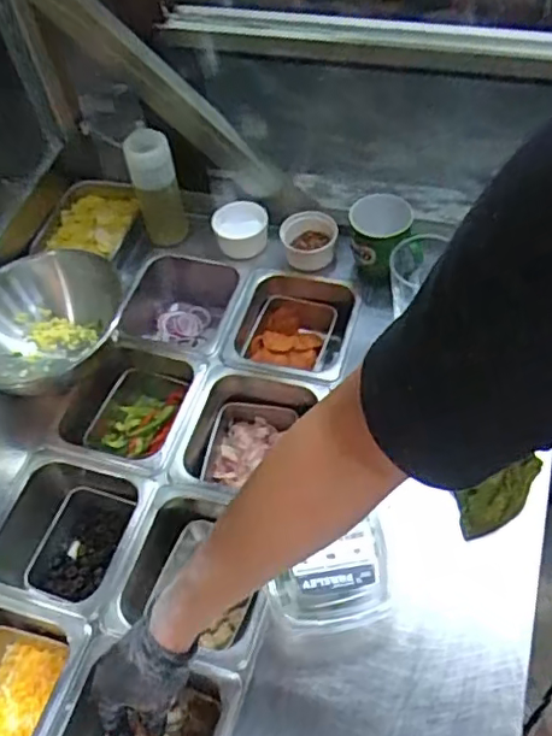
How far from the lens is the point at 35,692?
0.736 m

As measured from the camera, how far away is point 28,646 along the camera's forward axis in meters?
0.763

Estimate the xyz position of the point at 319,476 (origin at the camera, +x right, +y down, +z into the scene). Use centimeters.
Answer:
(3.3, 8.0, 50.5)

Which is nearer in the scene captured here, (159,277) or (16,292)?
(16,292)

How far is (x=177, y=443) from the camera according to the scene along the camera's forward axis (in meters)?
0.809

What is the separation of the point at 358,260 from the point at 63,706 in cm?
63.5

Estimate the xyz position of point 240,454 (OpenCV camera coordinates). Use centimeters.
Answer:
(-4.6, 11.3, 89.5)

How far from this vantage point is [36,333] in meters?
0.916

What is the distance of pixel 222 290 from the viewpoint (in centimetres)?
105.3

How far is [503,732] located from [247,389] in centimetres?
47.8

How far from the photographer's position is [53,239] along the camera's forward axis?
40.10 inches

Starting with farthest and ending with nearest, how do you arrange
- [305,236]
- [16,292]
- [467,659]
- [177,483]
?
[305,236] → [16,292] → [177,483] → [467,659]

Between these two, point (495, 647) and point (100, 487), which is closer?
point (495, 647)

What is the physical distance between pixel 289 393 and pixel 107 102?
0.438 m

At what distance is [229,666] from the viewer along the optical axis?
2.177ft

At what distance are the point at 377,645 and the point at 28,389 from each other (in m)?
0.479

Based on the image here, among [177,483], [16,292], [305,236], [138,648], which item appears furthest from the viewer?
[305,236]

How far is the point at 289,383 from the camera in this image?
87.4cm

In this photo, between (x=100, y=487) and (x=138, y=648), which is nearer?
(x=138, y=648)

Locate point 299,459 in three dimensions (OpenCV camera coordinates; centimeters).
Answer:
(1.8, 6.8, 50.8)

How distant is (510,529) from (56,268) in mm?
625

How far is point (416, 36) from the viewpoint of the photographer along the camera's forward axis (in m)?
0.858

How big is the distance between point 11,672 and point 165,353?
1.362ft
